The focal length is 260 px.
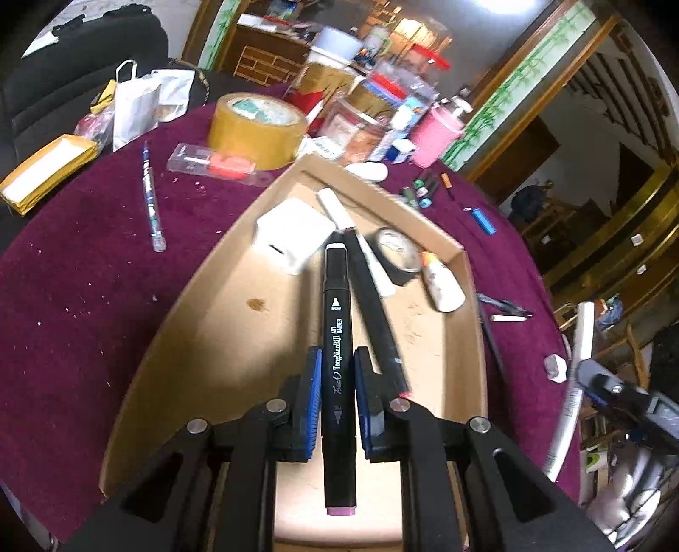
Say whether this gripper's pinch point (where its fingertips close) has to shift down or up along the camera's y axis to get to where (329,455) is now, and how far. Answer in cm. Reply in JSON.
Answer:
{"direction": "down", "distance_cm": 3.3}

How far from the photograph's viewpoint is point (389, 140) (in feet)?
1.200

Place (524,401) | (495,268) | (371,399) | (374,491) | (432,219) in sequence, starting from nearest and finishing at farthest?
(371,399) → (374,491) → (524,401) → (432,219) → (495,268)

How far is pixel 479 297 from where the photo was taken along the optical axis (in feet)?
1.054

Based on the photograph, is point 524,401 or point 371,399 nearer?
point 371,399

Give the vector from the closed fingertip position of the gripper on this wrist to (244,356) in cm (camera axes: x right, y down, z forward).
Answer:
(-5.5, 0.7, 1.2)

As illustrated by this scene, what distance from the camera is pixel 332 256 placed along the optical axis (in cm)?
15.3

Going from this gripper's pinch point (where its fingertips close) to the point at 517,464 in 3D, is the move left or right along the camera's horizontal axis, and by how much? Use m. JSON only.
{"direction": "right", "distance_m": 0.048}

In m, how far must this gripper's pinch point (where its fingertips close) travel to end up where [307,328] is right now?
0.047

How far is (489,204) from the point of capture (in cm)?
71.2

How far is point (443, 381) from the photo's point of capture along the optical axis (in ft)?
0.672

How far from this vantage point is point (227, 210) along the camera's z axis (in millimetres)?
197

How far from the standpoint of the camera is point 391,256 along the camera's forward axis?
10.17 inches

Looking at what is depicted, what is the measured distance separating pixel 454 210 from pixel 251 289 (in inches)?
17.87

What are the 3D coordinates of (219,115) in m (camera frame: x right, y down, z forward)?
(-0.117, -0.168, 0.199)

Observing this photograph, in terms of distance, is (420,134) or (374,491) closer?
(374,491)

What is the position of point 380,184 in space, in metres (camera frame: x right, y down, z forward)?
(0.061, -0.147, 0.357)

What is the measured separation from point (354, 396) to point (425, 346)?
13.1cm

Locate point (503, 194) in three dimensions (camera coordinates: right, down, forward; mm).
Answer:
(3268, -1790, 4194)

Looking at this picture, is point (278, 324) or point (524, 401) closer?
point (278, 324)

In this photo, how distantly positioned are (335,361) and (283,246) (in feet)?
0.314

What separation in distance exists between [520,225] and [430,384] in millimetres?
3609

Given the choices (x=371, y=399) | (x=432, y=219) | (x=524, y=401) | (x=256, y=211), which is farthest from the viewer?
(x=432, y=219)

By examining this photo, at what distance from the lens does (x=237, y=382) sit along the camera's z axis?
0.432ft

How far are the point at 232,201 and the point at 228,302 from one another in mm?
101

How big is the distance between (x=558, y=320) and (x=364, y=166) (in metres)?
2.394

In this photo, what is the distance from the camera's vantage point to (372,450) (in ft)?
0.207
